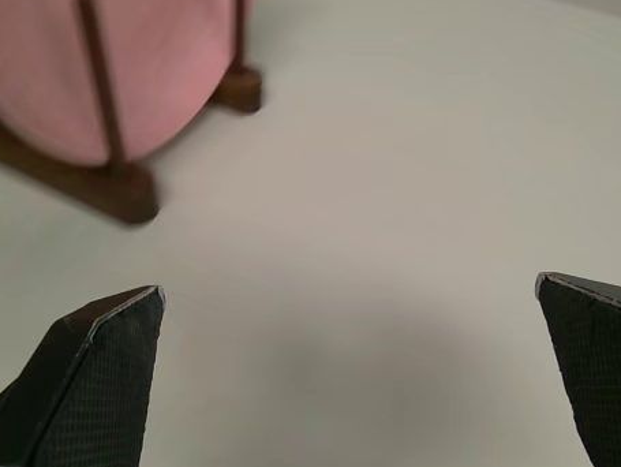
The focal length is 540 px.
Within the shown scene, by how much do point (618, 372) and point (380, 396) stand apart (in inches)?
4.08

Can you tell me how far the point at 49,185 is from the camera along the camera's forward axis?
24.1 cm

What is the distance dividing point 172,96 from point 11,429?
0.713 feet

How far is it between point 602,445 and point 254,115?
0.248 meters

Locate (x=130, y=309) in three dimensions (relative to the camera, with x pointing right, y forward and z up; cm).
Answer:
(-2.9, 8.5, -1.2)

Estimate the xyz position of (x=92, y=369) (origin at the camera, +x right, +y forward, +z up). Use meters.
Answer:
(-0.028, 0.068, -0.018)

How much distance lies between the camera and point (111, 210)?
0.768 feet

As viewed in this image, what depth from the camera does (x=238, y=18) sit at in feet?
0.923

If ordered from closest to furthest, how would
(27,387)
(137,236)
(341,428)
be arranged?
(27,387) < (341,428) < (137,236)

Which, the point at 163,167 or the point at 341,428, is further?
the point at 163,167

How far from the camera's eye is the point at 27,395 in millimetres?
62

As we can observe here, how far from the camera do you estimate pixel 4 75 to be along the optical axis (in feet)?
0.569

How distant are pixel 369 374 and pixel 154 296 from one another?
0.337 feet

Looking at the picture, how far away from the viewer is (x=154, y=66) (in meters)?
0.243

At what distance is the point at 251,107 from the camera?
11.66 inches

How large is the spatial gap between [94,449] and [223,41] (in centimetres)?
25.0

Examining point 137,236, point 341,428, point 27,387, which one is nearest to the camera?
point 27,387

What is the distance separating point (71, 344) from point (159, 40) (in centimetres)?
20.4

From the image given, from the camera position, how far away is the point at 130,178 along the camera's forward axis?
0.234 m

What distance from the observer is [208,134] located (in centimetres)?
28.2

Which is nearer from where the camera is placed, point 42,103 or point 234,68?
point 42,103

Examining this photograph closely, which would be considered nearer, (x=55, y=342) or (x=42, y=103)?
(x=55, y=342)

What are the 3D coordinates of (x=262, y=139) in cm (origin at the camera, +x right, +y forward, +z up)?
(-2.5, 28.4, 4.8)
